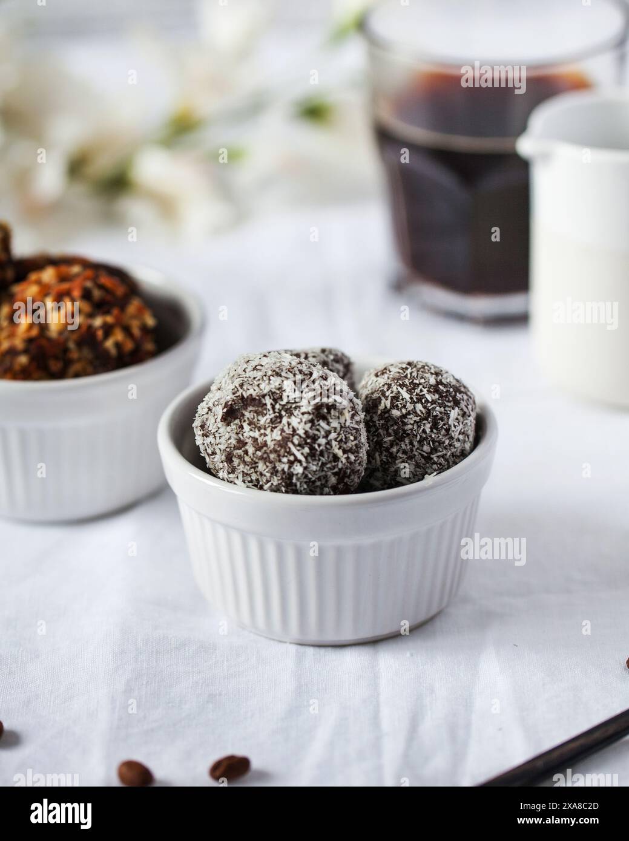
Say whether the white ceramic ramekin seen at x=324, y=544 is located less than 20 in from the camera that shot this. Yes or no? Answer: Yes
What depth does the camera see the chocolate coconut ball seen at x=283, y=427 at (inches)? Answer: 15.3
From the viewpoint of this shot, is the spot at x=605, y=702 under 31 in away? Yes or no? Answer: Yes
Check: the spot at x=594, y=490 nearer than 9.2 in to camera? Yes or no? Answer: No
